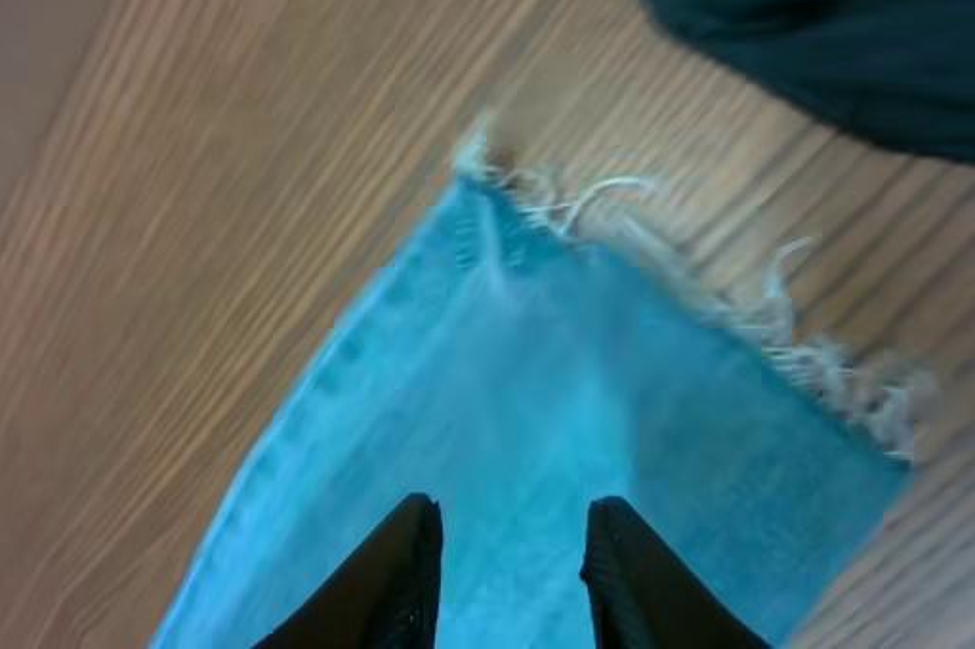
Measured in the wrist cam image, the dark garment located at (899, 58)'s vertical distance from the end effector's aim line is 6 centimeters up.
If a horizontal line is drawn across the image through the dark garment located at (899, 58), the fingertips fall below it.
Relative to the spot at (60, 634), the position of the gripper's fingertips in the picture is higher.
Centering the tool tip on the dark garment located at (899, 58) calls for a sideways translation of 10 centimeters to the right.
